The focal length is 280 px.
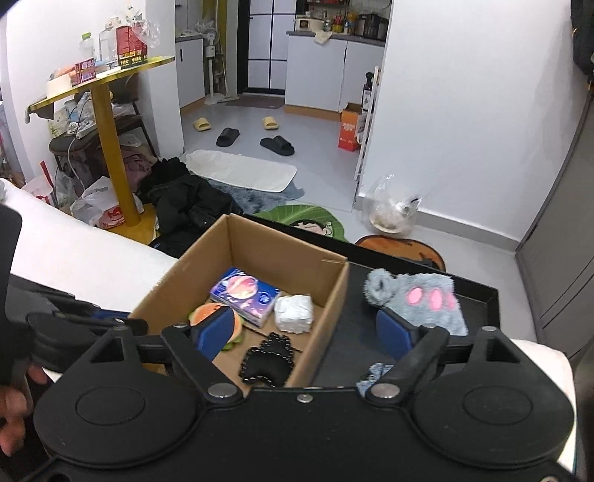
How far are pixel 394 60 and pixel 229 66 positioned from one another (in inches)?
93.67

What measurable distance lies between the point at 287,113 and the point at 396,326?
8.123 ft

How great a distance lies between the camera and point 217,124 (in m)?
2.017

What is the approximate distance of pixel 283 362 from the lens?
269 millimetres

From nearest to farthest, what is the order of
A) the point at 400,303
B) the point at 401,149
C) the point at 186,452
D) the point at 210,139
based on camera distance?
the point at 186,452 → the point at 400,303 → the point at 401,149 → the point at 210,139

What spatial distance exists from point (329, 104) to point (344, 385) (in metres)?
2.290

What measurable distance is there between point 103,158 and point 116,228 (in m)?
0.368

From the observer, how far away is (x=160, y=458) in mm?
33

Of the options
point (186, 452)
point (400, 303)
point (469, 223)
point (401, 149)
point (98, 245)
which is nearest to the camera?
point (186, 452)

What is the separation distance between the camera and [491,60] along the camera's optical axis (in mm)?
676

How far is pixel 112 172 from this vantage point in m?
0.859

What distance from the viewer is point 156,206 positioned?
0.972 meters

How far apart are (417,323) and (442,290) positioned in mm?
58

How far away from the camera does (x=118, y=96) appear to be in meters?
1.018

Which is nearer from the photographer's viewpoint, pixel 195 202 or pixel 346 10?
pixel 195 202

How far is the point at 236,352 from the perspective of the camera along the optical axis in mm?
286

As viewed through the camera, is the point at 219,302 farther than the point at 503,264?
No

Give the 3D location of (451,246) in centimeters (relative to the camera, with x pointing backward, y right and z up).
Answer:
(-117.2, 69.4, -0.9)

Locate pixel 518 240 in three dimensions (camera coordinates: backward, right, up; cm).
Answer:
(-112.4, 112.4, 2.1)

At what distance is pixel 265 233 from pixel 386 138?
0.926 metres

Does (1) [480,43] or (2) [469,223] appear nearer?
(1) [480,43]

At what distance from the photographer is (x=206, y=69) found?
7.546ft

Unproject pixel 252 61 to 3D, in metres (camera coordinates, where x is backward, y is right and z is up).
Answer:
(-2.470, -0.555, 1.976)
